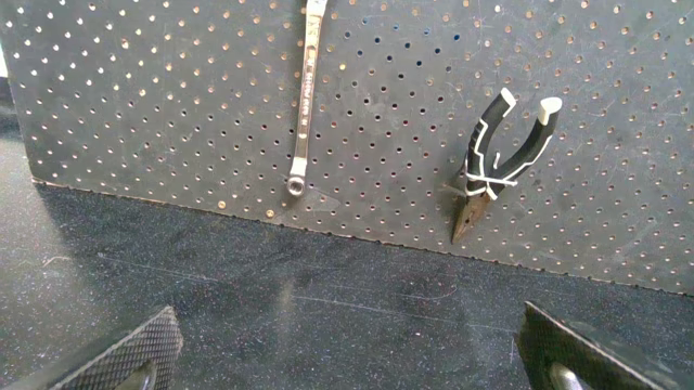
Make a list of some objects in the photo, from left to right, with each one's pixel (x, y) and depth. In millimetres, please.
1. black perforated pegboard: [184, 103]; 330 mm
2. silver metal wrench: [305, 115]; 319 mm
3. black-handled pliers: [486, 179]; 304 mm

